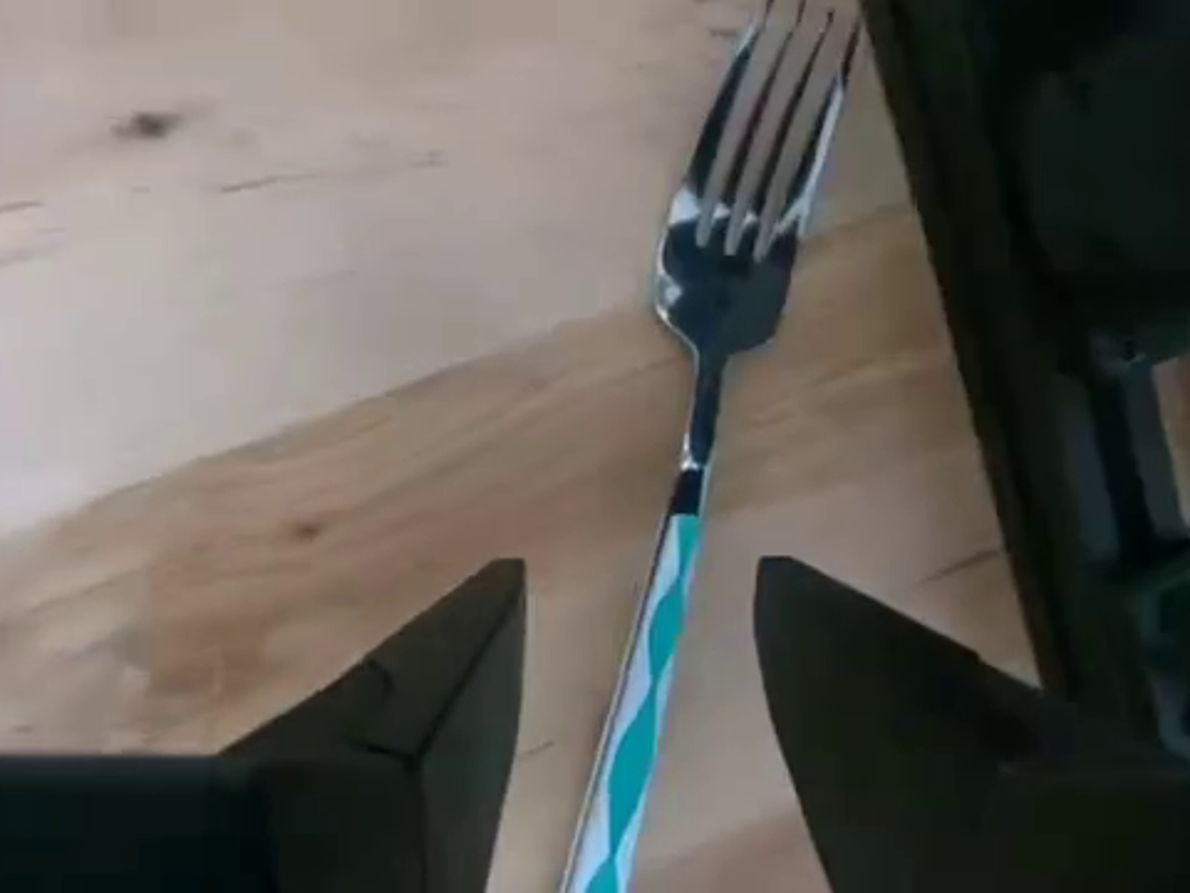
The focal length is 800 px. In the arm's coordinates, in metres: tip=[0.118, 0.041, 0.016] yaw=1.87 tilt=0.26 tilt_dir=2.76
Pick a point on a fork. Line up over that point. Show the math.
Fork: pixel (695, 422)
Spot straight below the gripper: (591, 530)
Offset right in the image ≈ 0.017 m
Offset up in the image ≈ 0.019 m
Image right, in the arm's axes = (cos(yaw), sin(yaw)) = (cos(1.87), sin(1.87)) = (-0.295, 0.956)
Image up, in the arm's axes = (-sin(yaw), cos(yaw)) = (-0.956, -0.295)
Move = offset right * image right + offset up * image up = 0.017 * (-0.295, 0.956) + 0.019 * (-0.956, -0.295) = (-0.023, 0.011) m
Goal = tip + move = (0.118, 0.041) + (-0.023, 0.011) = (0.095, 0.052) m
Distance to move = sqrt((-0.023)^2 + 0.011^2) = 0.025 m
Lined up already (within 0.02 m)? 0.025 >= 0.02, so no
